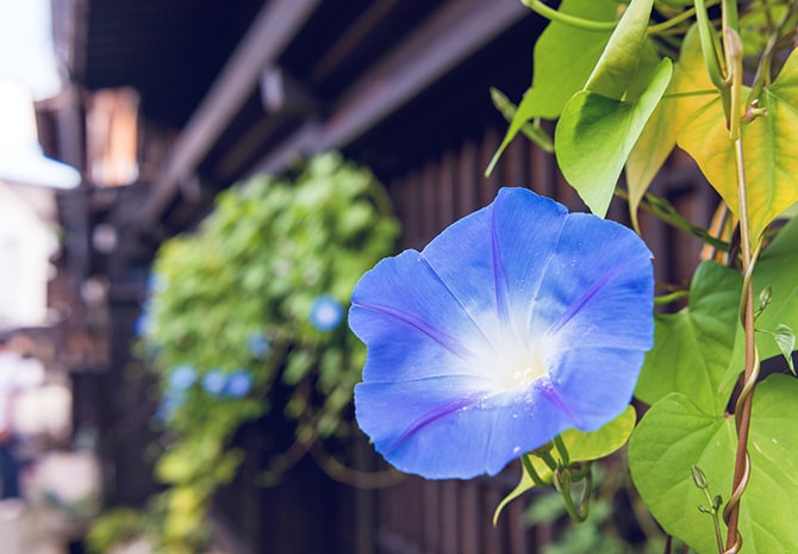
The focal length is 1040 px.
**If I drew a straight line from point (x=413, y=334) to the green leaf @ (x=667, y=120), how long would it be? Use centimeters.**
10cm.

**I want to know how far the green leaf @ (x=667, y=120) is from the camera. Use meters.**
0.27m.

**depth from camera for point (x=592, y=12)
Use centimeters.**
27cm.

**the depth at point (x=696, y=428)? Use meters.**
0.22m.

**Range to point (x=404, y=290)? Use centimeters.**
22cm.

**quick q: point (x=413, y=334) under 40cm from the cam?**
Yep.

